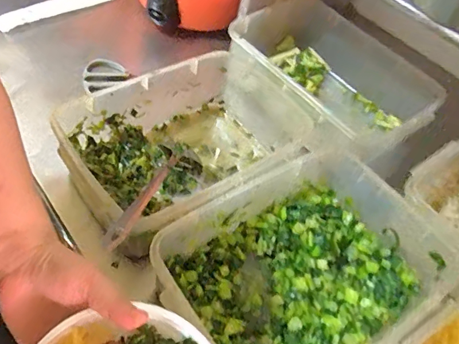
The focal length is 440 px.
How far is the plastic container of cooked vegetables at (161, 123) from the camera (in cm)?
60.7
